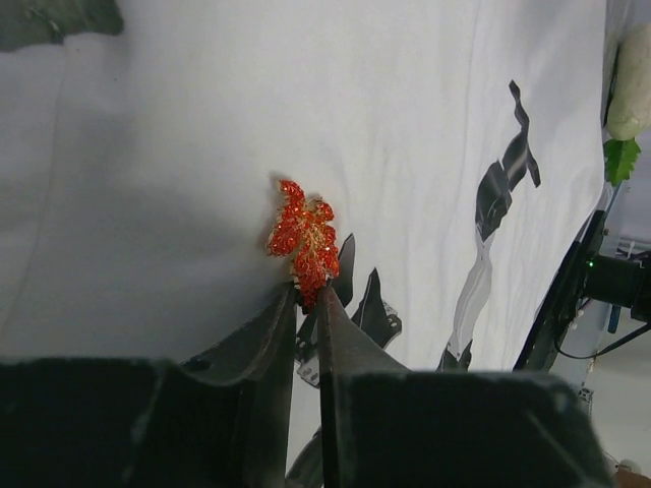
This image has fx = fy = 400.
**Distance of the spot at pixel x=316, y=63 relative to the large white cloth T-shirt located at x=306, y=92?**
11 mm

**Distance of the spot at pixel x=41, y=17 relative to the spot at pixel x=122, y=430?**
99 mm

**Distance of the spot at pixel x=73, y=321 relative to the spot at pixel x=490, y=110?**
252 mm

